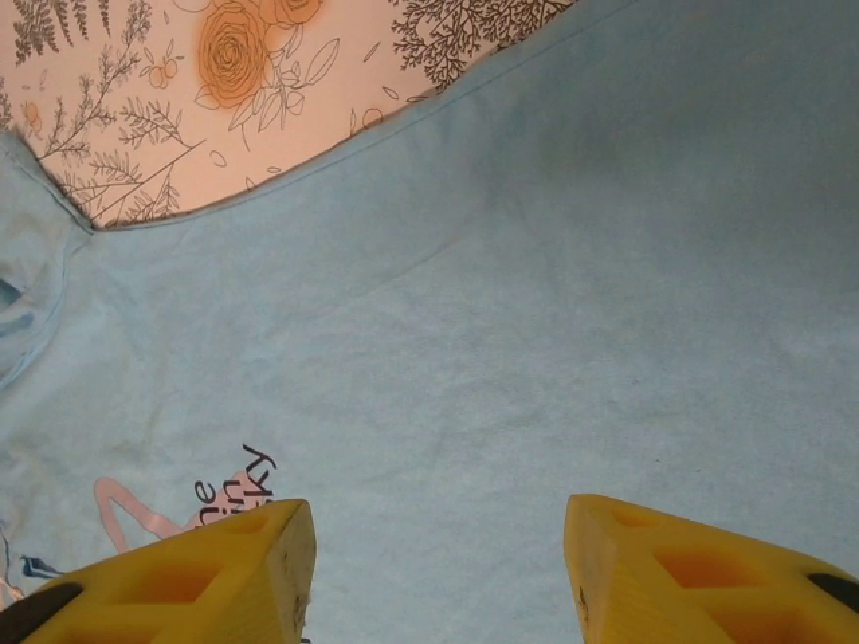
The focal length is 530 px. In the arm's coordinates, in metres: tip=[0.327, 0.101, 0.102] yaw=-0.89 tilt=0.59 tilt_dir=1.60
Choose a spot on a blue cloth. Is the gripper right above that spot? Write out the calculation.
Blue cloth: pixel (568, 281)
Spot straight below the gripper: (565, 405)
Offset right in the image ~ 0.001 m
Offset up in the image ~ 0.041 m
Image right, in the arm's axes = (cos(yaw), sin(yaw)) = (cos(-0.89), sin(-0.89)) = (0.629, -0.777)
Image up, in the arm's axes = (-sin(yaw), cos(yaw)) = (0.777, 0.629)
Move = offset right * image right + offset up * image up = 0.001 * (0.629, -0.777) + 0.041 * (0.777, 0.629) = (0.032, 0.025) m
Target = tip + move = (0.327, 0.101) + (0.032, 0.025) = (0.359, 0.126) m
Length of the move = sqrt(0.032**2 + 0.025**2) = 0.041 m
Lined up (within 0.02 m)? 0.041 >= 0.02, so no
